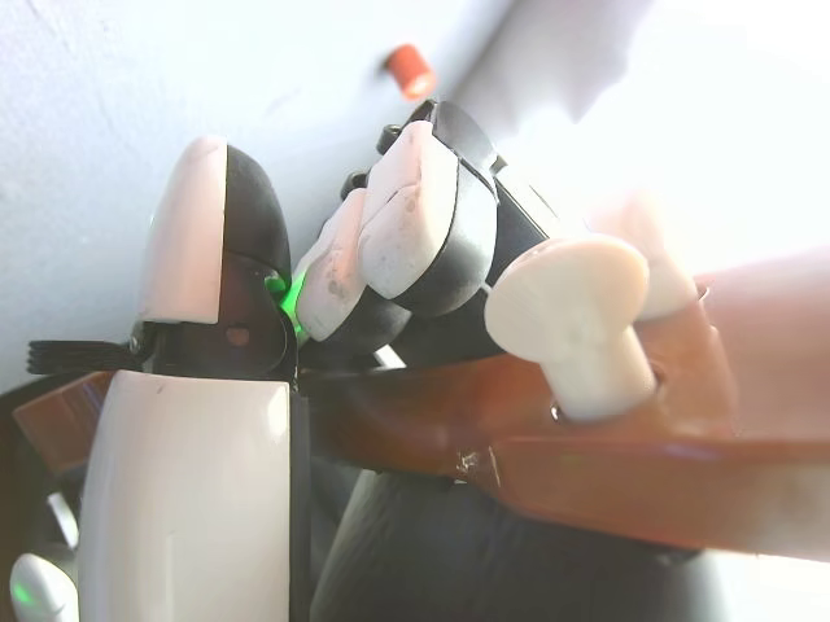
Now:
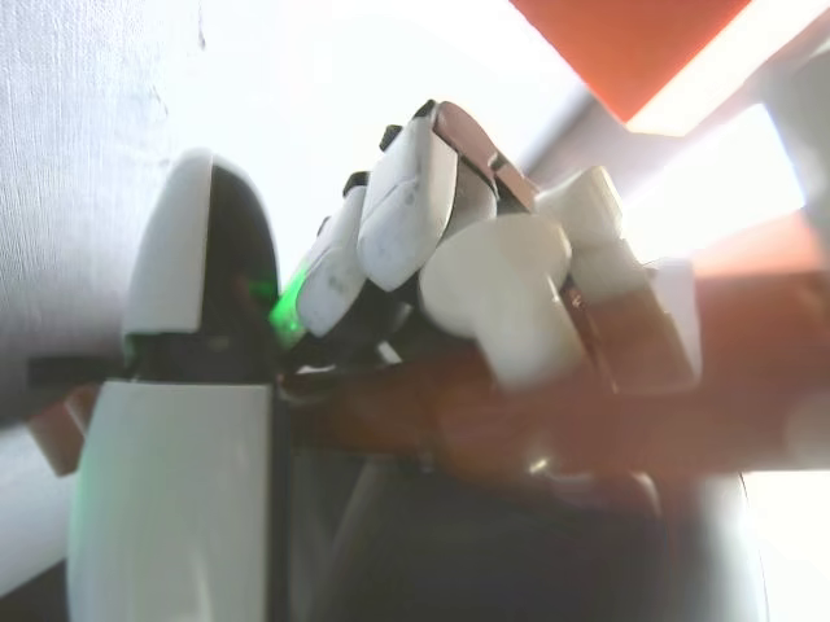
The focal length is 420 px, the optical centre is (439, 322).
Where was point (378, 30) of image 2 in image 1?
out of view
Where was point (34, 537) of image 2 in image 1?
[54, 310]
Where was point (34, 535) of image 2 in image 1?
[54, 309]
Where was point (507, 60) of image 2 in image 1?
out of view
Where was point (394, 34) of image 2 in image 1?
out of view
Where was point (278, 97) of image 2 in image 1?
out of view
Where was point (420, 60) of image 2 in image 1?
out of view
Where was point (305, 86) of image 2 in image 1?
out of view
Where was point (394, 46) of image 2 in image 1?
out of view
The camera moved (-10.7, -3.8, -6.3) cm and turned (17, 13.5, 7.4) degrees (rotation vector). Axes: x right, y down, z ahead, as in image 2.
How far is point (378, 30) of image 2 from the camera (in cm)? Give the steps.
Same point in image 1: out of view, so can't triangulate
Depth ≈ 16.9 cm
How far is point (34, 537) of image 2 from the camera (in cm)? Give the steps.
Same point in image 1: (54, 310)
Lens distortion: too large to triangulate
Depth ≈ 35.5 cm
